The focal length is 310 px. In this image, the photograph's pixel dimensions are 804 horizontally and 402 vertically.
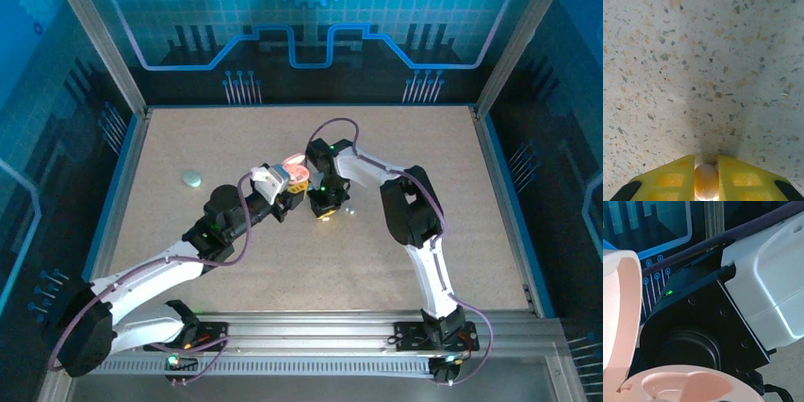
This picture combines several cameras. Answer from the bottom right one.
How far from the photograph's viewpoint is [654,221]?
28.07 inches

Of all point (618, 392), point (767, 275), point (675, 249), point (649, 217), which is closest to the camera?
point (618, 392)

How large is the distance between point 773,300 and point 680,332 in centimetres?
4.9

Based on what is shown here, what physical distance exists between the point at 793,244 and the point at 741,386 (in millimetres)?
88

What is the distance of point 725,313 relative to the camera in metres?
0.161

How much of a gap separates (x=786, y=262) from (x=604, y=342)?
9.9 cm

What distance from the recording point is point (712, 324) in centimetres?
16.3

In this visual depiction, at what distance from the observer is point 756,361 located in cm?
16.9

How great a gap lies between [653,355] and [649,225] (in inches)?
22.74

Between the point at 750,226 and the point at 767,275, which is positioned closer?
the point at 767,275

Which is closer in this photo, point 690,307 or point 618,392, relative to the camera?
point 618,392

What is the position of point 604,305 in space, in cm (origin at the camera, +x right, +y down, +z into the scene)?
(-2.6, 0.1, 8.1)

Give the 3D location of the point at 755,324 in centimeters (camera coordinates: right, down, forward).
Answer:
(2.7, 1.2, 16.2)

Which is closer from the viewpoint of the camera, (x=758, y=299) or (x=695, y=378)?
(x=695, y=378)

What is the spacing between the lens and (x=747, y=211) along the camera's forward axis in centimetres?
78.7

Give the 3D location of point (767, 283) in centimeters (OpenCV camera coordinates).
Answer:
(3.1, -0.9, 15.5)

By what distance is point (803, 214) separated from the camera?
0.526ft

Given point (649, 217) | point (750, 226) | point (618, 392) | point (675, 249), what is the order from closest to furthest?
1. point (618, 392)
2. point (750, 226)
3. point (649, 217)
4. point (675, 249)

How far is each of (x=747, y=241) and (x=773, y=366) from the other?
41.3 cm

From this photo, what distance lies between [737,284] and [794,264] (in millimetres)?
28

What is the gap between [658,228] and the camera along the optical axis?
726 mm

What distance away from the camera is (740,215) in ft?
2.633

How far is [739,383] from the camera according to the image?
0.087 metres
